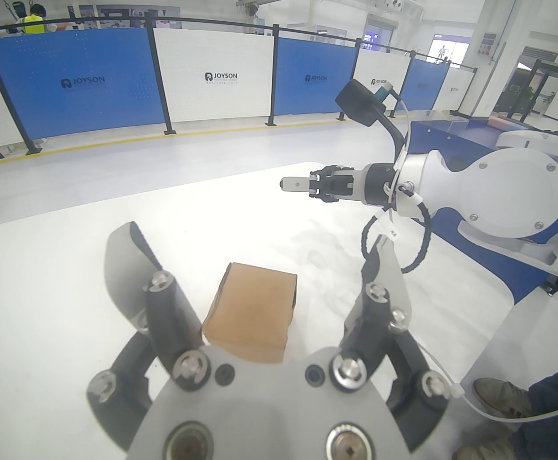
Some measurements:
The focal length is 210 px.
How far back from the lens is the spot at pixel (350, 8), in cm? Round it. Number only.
403
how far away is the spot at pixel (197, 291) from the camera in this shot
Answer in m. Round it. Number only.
0.31
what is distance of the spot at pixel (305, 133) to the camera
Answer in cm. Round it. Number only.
314
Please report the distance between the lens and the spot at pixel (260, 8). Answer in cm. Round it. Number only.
364
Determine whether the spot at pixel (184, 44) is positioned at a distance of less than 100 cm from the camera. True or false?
false
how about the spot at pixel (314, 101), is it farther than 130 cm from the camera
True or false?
true
